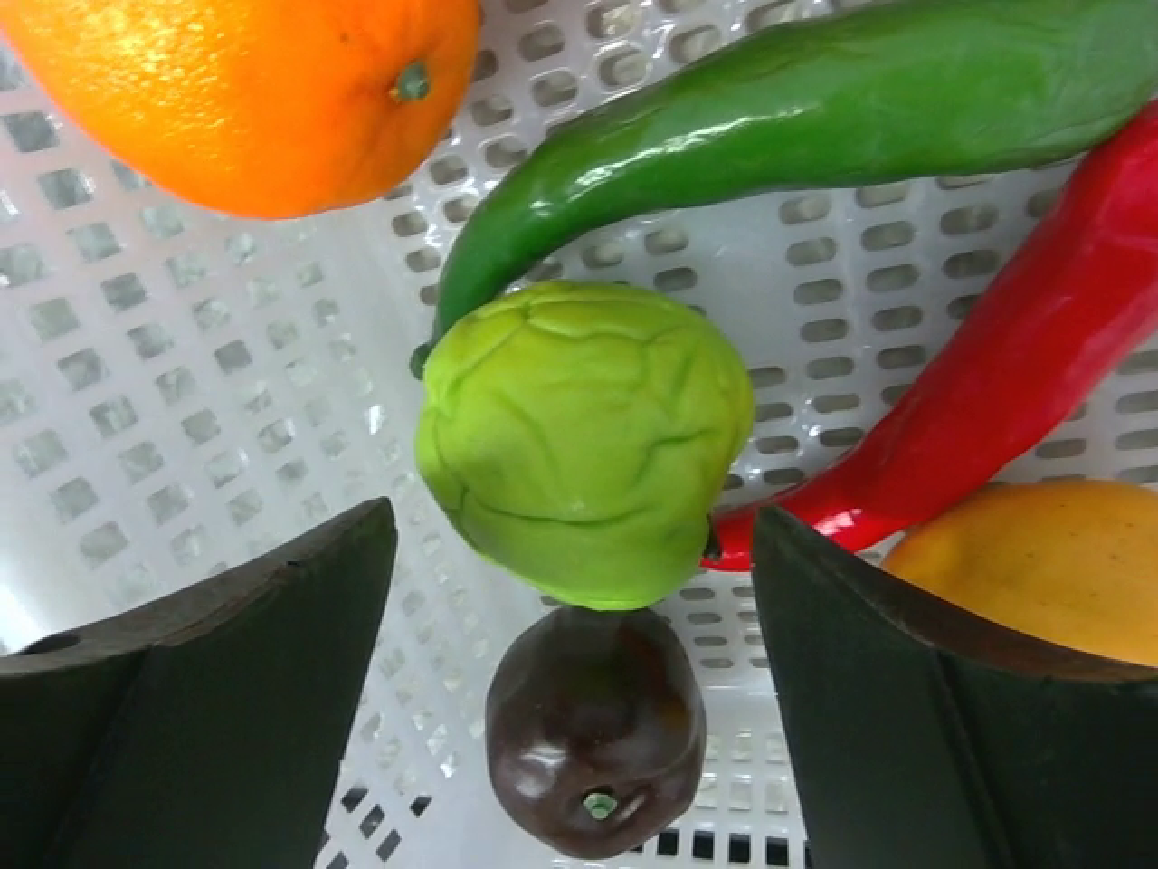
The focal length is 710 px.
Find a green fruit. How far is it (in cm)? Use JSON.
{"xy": [585, 424], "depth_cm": 12.3}
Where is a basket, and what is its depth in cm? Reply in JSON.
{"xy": [210, 393], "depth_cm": 15.6}
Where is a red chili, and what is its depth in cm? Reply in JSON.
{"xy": [1072, 303], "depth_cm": 12.1}
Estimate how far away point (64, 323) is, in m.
0.133
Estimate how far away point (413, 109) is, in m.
0.121
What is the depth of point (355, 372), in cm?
18.7
